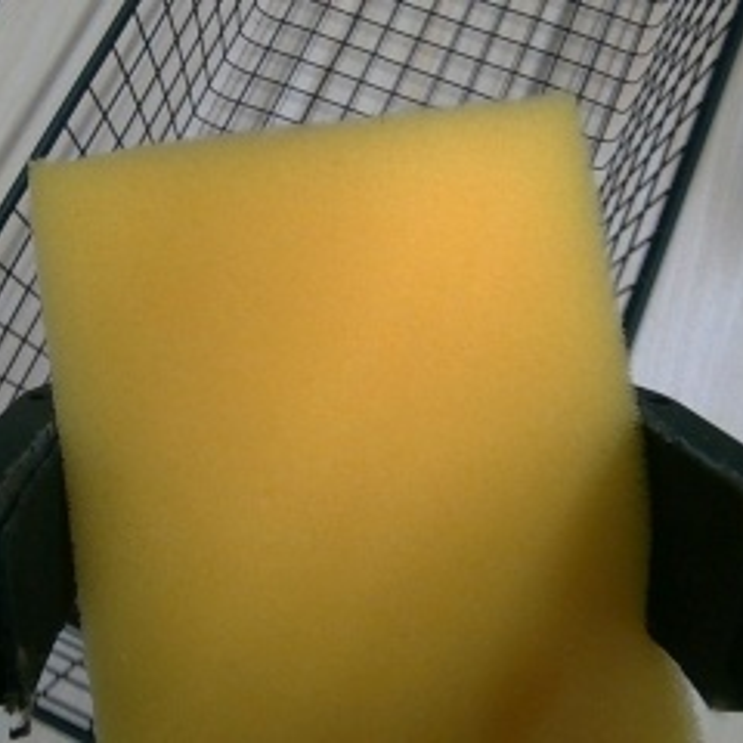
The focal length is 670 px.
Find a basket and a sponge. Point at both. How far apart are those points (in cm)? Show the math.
Basket: at (227, 66), depth ≈ 25.8 cm
Sponge: at (345, 400), depth ≈ 7.4 cm
Difference across the image ≈ 12.4 cm
Depth difference = 25.8 − 7.4 = 18.4 cm
Straight-line distance = √(difference across the image² + depth difference²) = √(12.4² + 18.4²) = 22.2 cm
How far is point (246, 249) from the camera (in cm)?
7.4
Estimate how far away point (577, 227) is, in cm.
7.8
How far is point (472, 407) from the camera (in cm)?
7.5
